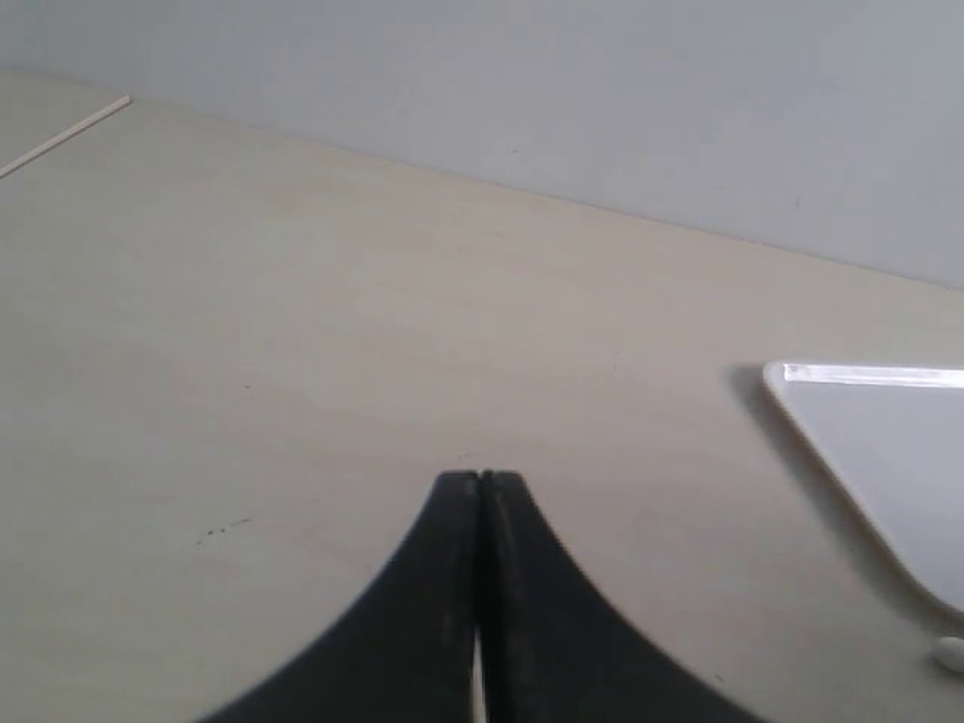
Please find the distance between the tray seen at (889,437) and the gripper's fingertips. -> About 42.3 centimeters straight-line.
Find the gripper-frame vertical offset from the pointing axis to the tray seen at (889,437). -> It's 15.2 centimeters down in the gripper's frame.
